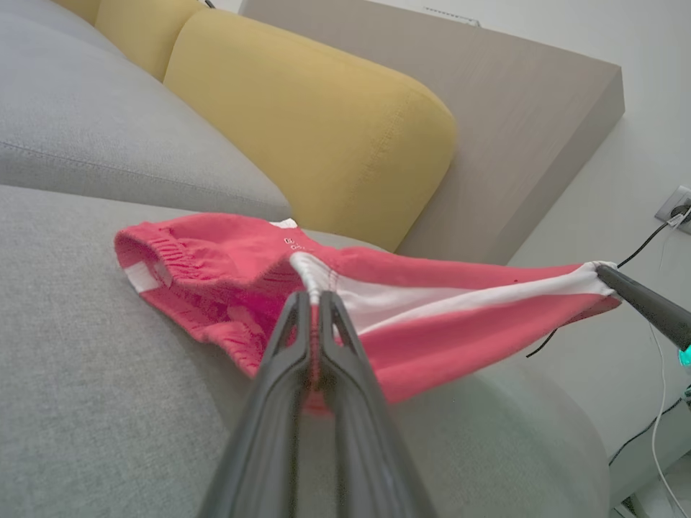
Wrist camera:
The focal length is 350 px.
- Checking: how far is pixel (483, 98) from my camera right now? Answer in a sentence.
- The estimated depth of pixel (483, 98) from the camera is 91 cm.
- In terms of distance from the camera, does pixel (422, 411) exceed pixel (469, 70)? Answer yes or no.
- no
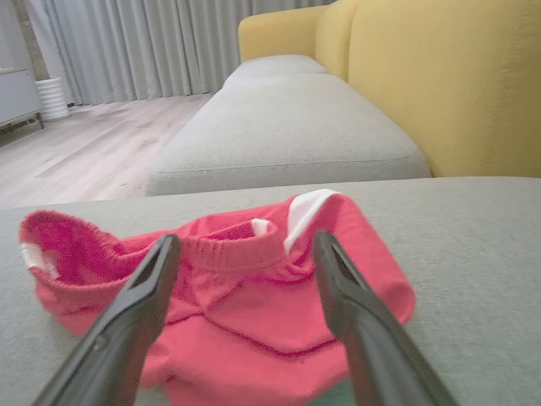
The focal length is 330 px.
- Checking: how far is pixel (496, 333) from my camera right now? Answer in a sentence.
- The estimated depth of pixel (496, 333) from the camera is 20 cm.
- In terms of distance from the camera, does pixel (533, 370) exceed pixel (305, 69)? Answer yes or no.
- no
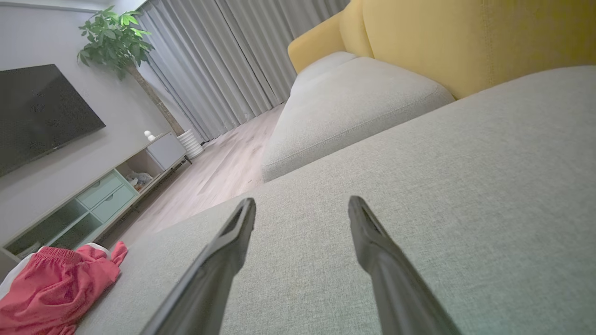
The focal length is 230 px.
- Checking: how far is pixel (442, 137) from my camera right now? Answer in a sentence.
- The estimated depth of pixel (442, 137) from the camera is 30 cm.
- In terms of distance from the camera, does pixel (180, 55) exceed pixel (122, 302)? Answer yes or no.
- yes
